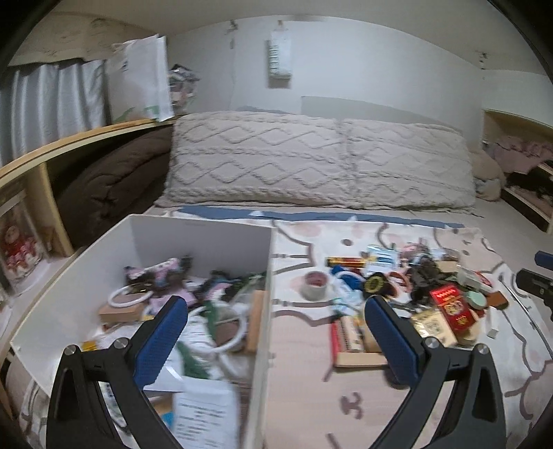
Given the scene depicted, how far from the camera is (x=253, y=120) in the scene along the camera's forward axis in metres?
0.691

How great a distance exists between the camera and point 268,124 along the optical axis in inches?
27.15

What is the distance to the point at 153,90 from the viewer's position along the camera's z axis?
55.4cm

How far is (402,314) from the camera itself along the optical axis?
0.921ft

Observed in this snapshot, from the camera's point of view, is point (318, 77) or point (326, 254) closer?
point (326, 254)

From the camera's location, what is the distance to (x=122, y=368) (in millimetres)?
49

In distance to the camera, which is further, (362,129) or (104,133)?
(362,129)

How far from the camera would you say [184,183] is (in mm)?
652

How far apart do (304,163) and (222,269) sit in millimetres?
483

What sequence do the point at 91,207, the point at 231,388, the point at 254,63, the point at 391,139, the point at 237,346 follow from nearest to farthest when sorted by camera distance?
the point at 231,388, the point at 237,346, the point at 91,207, the point at 391,139, the point at 254,63

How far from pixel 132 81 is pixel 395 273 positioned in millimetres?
1010

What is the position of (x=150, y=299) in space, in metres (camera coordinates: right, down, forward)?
(-0.187, 0.094, 0.273)

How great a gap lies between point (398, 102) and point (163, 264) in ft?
4.559

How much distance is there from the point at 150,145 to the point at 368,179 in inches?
30.16

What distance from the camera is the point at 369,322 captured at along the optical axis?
102mm

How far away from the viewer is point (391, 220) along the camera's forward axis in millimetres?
519

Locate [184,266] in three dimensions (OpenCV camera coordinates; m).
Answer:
(-0.142, 0.046, 0.316)

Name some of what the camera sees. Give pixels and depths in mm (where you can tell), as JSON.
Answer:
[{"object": "white box", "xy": [263, 263]}, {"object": "tape roll", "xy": [315, 285], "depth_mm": 341}, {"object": "wooden shelf", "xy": [69, 142]}]
